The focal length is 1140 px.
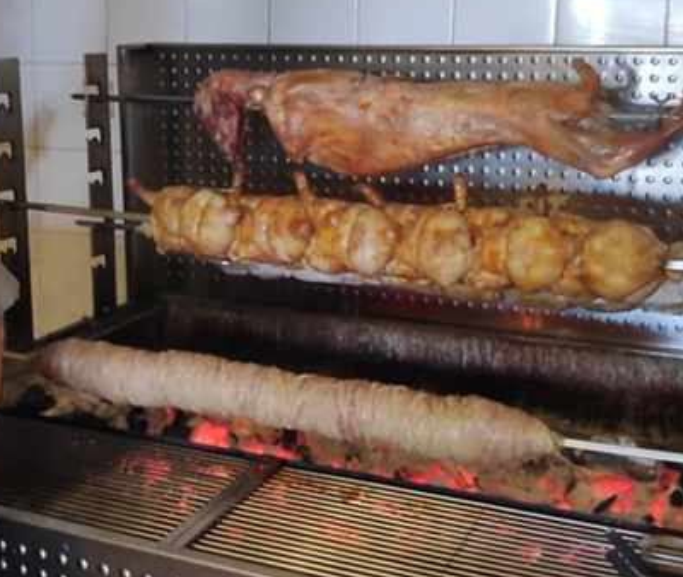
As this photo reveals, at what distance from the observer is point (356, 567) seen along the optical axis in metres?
1.45

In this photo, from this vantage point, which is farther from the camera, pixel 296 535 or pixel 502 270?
pixel 502 270

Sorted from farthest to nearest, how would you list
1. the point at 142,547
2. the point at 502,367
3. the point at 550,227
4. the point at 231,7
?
1. the point at 231,7
2. the point at 502,367
3. the point at 550,227
4. the point at 142,547

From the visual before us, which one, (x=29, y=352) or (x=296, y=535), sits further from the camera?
(x=29, y=352)

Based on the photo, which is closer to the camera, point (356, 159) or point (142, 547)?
point (142, 547)

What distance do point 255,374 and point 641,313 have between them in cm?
75

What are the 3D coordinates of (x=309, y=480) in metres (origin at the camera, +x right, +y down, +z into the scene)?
(-0.05, 0.29, 1.73)

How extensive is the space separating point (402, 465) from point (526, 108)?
2.10ft

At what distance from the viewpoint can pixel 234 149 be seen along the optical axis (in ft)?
7.19

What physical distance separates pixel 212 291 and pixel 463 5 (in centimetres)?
80

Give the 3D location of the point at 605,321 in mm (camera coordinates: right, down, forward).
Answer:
(498, 64, 2201)

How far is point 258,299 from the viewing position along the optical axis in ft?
8.18

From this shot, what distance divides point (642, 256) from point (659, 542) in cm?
44

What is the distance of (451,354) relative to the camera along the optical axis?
2240 mm

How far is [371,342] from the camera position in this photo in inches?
90.5

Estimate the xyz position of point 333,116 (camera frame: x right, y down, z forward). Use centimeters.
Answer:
(-1, -30, 204)

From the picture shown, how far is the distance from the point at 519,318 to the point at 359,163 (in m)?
0.47

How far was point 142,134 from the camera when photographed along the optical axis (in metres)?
2.47

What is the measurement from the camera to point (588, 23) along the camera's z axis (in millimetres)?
2340

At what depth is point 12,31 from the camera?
9.62ft

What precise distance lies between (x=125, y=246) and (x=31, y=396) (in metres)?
0.58

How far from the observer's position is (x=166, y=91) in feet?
8.14

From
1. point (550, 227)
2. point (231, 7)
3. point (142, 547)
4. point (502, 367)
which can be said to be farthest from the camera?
point (231, 7)
